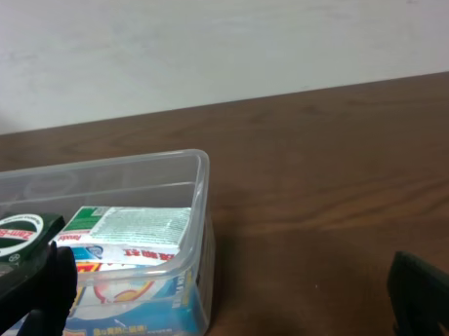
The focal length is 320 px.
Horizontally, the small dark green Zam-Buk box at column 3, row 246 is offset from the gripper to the left.
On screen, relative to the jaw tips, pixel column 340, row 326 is lower.
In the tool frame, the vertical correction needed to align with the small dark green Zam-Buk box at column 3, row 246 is 4.4 in down.
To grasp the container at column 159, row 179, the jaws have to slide left.
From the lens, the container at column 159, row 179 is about 11.8 in away.
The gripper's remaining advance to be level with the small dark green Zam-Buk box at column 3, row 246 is 5.7 in.
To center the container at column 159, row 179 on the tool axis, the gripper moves 2.7 in left and 2.8 in down.
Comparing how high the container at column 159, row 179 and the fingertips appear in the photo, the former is higher.
